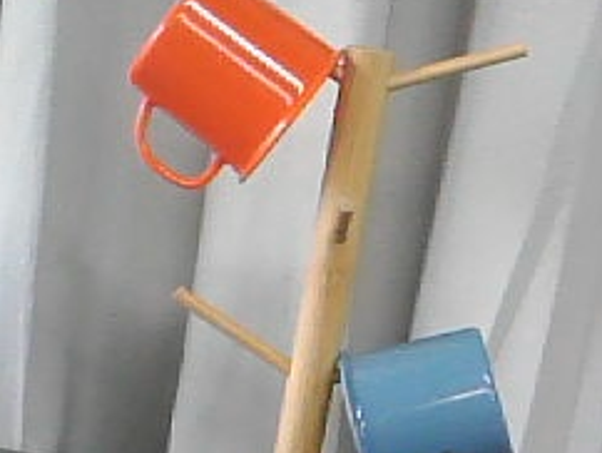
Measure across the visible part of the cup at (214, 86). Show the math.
True size ≈ 6.7 cm
Opposite edges: (151, 39), (280, 136)
Size in pixels = √((280 − 151)² + (136 − 39)²) = 161 px
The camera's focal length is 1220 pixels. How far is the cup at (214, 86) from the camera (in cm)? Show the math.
Depth = focal length × true size / size in pixels = 1220 × 6.7 / 161 = 50.8 cm
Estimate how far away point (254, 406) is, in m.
0.73
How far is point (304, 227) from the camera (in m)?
0.71
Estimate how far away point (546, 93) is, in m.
0.67
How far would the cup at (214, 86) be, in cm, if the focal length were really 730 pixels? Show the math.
Depth = focal length × true size / size in pixels = 730 × 6.7 / 161 = 30.4 cm
